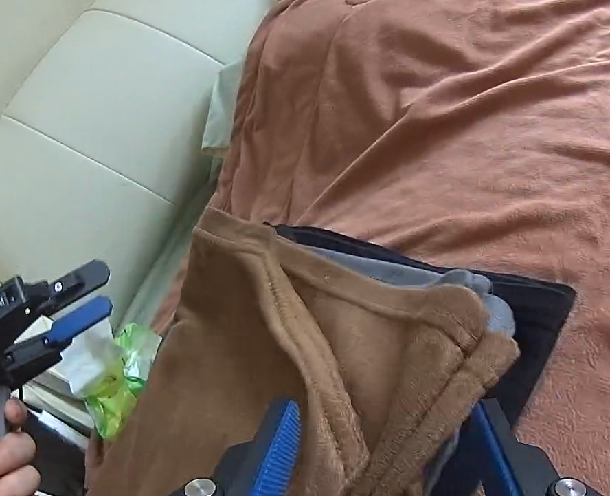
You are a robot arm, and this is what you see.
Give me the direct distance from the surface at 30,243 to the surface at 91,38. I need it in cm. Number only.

30.4

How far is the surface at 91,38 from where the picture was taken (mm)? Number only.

550

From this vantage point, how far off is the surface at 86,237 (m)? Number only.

0.517

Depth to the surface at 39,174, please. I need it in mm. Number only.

505

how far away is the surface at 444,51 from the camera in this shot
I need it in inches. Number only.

10.9

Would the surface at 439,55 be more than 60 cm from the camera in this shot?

No.

